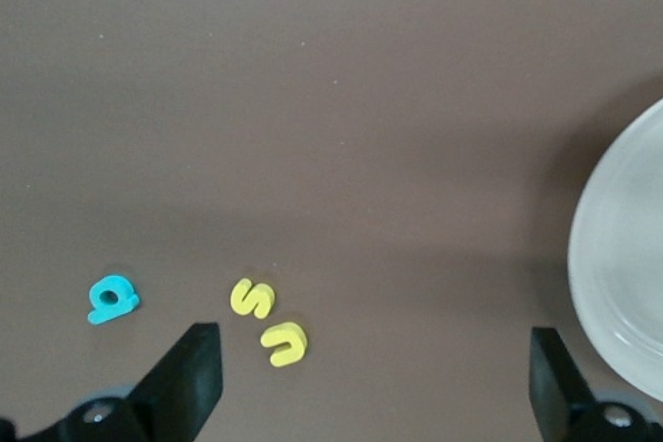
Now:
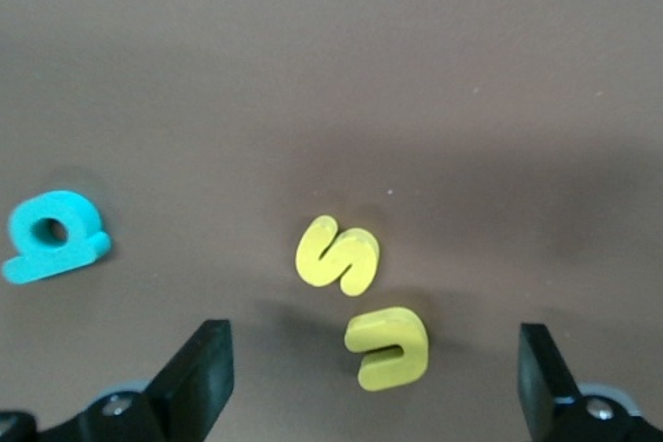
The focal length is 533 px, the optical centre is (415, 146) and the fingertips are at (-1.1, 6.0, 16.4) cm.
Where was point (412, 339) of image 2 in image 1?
[295, 338]
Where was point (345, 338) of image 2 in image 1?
[261, 340]
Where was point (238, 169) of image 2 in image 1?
[199, 258]
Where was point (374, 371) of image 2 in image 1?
[277, 356]
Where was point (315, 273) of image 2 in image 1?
[241, 308]
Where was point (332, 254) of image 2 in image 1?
[249, 298]
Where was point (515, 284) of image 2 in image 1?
[347, 306]
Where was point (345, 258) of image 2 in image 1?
[255, 299]
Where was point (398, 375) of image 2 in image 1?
[290, 357]
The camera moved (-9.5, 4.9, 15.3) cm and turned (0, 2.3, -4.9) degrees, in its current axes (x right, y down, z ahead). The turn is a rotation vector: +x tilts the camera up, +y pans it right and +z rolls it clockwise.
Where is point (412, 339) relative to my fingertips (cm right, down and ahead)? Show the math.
In image 1: (295, 338)
Lens distortion: small
Corrected for the turn = (295, 338) rotated by (0, -2.3, 4.9) degrees = (256, 328)
Disparity in x = 256 - 412 = -156 px
Pixels from centre = 256 - 415 = -159 px
Depth = (focal length * move right - pixels from centre * move ahead) / disparity = (533 * (-9.5) - (-159) * 15.3) / (-156) = (-5063.5 - (-2432.7)) / (-156) = -2630.8 / (-156) = 16.9 cm
Right of the camera = (x - centre x) * depth / focal length = (412 - 415) * 16.9 / 533 = -0.1 cm
Down from the camera = (y - centre y) * depth / focal length = (339 - 146) * 16.9 / 533 = 6.1 cm
From the fingertips = (right, down, depth) - fingertips = (-0.1, 6.1, 16.9) - (-1.1, 6.0, 16.4) = (1.0, 0.1, 0.5) cm
Would closing now pinch that exact spot? yes
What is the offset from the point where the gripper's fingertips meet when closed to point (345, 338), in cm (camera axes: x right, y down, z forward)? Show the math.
In image 1: (261, 340)
Lens distortion: small
Corrected for the turn = (261, 340) rotated by (0, -2.3, 4.9) degrees = (221, 328)
Disparity in x = 221 - 345 = -124 px
Pixels from centre = 221 - 415 = -194 px
Depth = (focal length * move right - pixels from centre * move ahead) / disparity = (533 * (-9.5) - (-194) * 15.3) / (-124) = (-5063.5 - (-2968.2)) / (-124) = -2095.3 / (-124) = 16.9 cm
Right of the camera = (x - centre x) * depth / focal length = (345 - 415) * 16.9 / 533 = -2.2 cm
Down from the camera = (y - centre y) * depth / focal length = (338 - 146) * 16.9 / 533 = 6.1 cm
From the fingertips = (right, down, depth) - fingertips = (-2.2, 6.1, 16.9) - (-1.1, 6.0, 16.4) = (-1.1, 0.1, 0.5) cm
Would closing now pinch that exact spot? maybe
